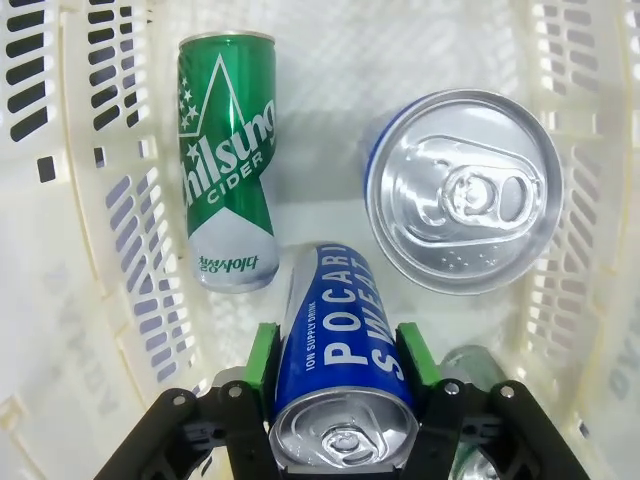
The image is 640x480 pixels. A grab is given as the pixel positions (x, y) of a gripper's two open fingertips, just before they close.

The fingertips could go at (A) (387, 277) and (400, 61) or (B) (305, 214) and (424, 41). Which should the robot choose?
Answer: A

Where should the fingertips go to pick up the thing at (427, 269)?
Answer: [[387, 274], [498, 77]]

